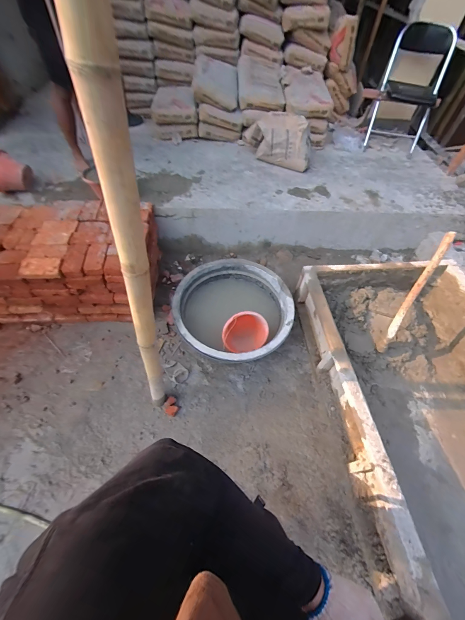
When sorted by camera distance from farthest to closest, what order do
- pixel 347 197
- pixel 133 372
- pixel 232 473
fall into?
1. pixel 347 197
2. pixel 133 372
3. pixel 232 473

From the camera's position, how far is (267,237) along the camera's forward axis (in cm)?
219.2

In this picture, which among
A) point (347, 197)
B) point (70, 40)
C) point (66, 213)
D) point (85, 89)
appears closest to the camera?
point (70, 40)

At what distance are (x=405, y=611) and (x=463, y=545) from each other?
0.51m

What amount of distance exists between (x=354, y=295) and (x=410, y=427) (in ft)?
2.73

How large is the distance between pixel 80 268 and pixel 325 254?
1.87 meters

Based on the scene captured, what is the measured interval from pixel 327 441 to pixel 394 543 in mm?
430

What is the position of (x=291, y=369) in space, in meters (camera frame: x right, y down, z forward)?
(0.366, 0.366, 1.646)

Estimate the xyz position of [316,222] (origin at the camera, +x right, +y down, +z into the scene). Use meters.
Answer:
(0.666, -0.695, 2.106)

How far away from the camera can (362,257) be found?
2290 mm

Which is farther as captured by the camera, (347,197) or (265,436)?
(347,197)

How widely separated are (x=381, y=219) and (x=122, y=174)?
2.19 metres

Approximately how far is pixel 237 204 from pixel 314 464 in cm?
176.1

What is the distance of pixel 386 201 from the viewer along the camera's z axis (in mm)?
2128

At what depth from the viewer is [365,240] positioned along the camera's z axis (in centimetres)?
223.7

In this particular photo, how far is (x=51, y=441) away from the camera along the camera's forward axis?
1.36m

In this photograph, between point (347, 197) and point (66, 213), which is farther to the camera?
point (347, 197)

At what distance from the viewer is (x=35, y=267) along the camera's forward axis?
151.0 centimetres

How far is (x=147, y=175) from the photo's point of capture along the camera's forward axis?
213.2 cm

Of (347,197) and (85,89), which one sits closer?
(85,89)

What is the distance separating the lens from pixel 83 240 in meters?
1.65

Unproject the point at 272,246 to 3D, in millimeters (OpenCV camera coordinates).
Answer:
(341, -533, 2238)

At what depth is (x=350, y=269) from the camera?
1.70 m
